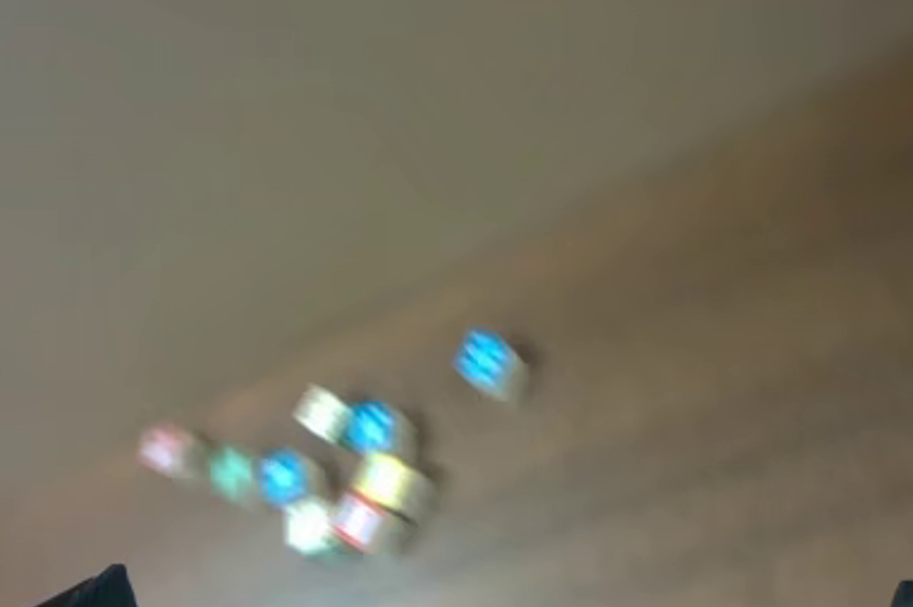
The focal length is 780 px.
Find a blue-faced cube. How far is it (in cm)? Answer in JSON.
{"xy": [493, 366], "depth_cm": 54.1}
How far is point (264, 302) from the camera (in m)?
0.612
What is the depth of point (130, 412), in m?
0.691
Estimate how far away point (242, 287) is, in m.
0.594
